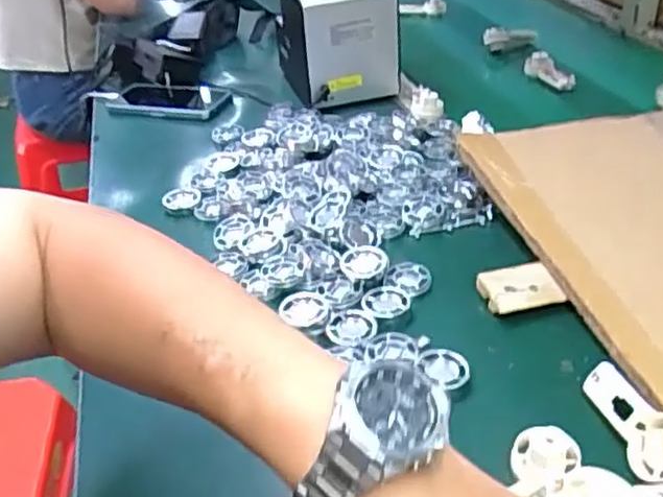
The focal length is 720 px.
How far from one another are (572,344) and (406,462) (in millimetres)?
300

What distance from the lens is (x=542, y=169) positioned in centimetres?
77.6

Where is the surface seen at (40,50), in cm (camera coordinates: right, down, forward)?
(-59.4, -40.3, 144.4)

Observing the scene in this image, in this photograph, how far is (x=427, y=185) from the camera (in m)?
0.727

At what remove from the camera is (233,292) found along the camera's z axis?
36.2cm

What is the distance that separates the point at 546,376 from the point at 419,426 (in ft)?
0.846

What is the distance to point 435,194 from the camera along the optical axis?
71.1 cm

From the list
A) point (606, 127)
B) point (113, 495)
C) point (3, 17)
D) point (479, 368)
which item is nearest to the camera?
point (113, 495)

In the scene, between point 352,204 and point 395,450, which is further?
point 352,204

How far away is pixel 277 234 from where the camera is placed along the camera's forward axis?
0.672m

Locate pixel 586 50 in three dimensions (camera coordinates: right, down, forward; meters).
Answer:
(0.435, -0.339, 1.238)

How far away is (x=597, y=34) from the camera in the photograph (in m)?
1.258

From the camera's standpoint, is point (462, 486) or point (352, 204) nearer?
point (462, 486)

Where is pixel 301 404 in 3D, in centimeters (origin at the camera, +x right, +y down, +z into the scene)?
(-1.3, 6.5, 30.0)

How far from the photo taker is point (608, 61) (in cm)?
120.8

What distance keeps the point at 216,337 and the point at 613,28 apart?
3.728ft

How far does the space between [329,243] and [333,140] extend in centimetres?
19.7

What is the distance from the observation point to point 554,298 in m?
0.570

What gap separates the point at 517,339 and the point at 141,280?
0.995 feet

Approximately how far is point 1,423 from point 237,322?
2.230 ft

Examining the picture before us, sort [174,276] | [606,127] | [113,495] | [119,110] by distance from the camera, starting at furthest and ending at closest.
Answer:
[119,110]
[606,127]
[113,495]
[174,276]

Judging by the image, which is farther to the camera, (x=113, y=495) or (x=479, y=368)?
(x=479, y=368)

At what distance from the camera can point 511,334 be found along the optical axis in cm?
55.0
